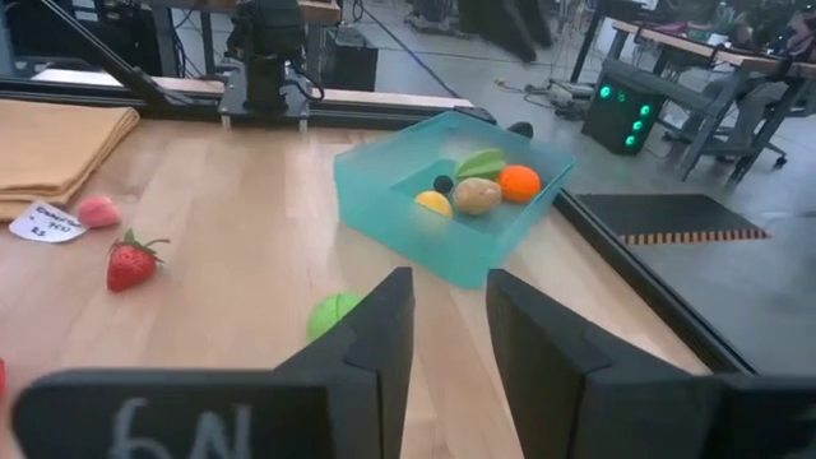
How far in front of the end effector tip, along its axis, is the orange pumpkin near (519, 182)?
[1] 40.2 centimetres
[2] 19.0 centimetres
[1]
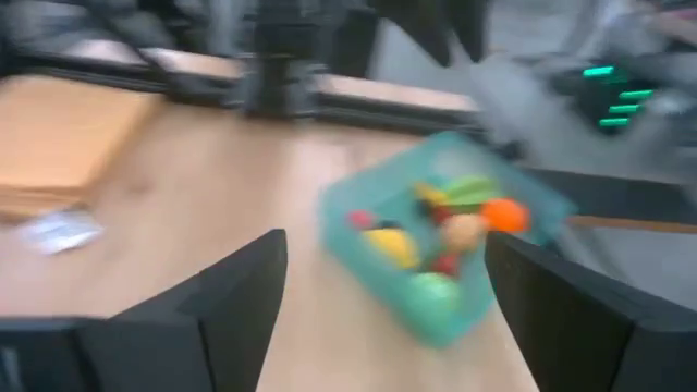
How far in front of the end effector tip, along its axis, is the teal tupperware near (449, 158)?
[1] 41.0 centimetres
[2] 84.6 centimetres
[1]
